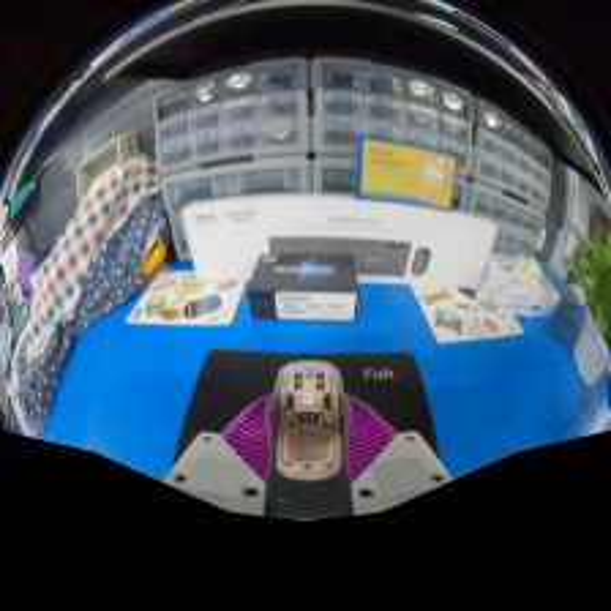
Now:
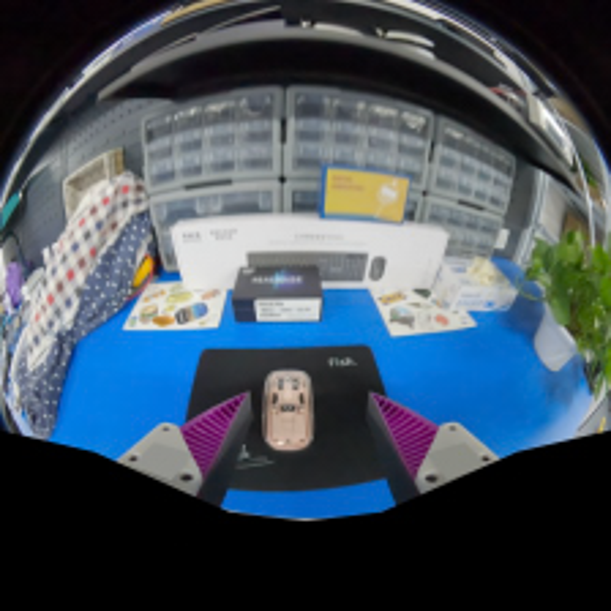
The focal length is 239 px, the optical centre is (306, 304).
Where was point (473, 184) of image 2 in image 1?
[516, 174]
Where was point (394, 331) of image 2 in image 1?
[440, 336]
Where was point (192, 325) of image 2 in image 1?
[201, 321]
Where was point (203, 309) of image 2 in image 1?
[216, 302]
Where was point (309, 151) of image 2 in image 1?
[341, 124]
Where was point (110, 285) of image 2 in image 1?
[115, 272]
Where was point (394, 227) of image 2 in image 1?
[440, 214]
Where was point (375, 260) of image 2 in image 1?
[418, 251]
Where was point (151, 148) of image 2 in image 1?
[163, 126]
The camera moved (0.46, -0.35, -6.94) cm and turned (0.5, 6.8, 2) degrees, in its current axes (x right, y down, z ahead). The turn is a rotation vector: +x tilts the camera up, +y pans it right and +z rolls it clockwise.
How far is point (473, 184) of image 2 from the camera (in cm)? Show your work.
In image 1: (516, 174)
Lens distortion: too large to triangulate
Estimated depth ≈ 39.0 cm
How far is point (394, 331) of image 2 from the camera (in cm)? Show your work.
In image 1: (440, 336)
Lens distortion: too large to triangulate
Estimated depth ≈ 39.1 cm
